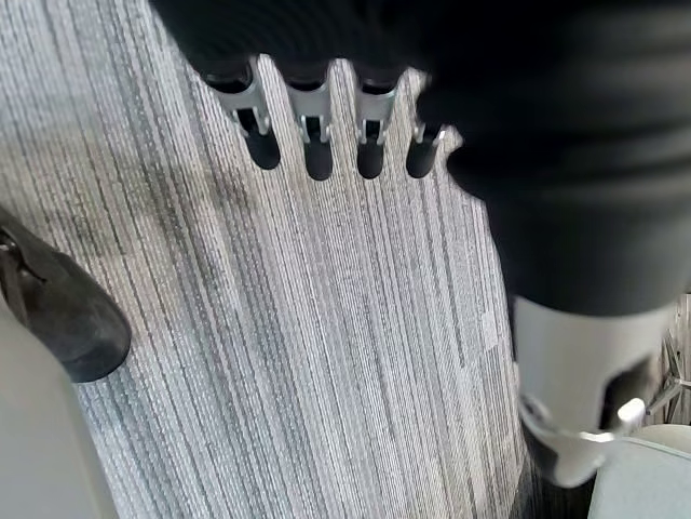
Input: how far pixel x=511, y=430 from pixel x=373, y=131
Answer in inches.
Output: Approximately 29.0 inches.
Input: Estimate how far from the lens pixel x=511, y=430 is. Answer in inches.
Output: Approximately 27.5 inches.
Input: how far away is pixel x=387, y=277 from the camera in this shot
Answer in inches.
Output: Approximately 18.4 inches.
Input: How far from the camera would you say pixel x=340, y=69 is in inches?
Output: Approximately 16.0 inches.
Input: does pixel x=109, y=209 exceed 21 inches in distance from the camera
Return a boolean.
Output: False
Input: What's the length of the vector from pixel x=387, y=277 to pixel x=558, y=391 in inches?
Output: Approximately 15.4 inches.
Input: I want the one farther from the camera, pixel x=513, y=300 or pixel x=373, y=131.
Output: Pixel x=373, y=131.
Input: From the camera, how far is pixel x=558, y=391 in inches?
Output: Approximately 3.0 inches.
